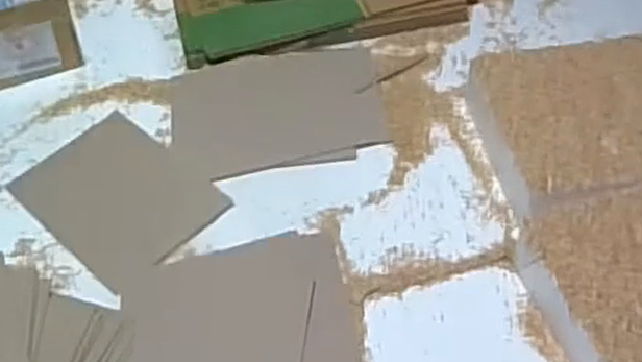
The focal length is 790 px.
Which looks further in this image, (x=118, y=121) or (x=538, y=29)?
(x=538, y=29)

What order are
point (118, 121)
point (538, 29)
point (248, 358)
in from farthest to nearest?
point (538, 29), point (118, 121), point (248, 358)

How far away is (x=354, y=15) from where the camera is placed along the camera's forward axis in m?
1.167

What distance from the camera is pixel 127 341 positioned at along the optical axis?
837mm

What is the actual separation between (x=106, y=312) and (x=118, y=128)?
307mm

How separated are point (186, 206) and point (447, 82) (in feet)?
1.343

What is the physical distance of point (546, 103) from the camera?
0.982 meters

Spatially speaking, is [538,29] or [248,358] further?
[538,29]

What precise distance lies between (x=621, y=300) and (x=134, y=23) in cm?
80.4

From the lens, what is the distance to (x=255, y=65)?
1.121 metres

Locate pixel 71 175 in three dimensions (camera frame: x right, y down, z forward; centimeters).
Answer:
(-31.9, -0.7, 102.0)

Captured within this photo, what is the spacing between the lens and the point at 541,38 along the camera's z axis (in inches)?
46.79

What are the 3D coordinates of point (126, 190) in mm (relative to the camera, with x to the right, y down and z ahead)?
(-243, 11, 995)

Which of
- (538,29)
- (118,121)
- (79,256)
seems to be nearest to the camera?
(79,256)

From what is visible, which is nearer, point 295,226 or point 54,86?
point 295,226

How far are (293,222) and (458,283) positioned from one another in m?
0.206

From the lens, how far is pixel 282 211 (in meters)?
0.966

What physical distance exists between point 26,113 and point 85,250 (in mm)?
257

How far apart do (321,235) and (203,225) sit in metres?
0.142

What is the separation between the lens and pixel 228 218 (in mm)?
960

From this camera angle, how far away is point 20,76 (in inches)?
43.22

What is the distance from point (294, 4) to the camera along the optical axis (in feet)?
3.858

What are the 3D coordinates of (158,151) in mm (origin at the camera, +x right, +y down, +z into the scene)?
(-211, -38, 1037)
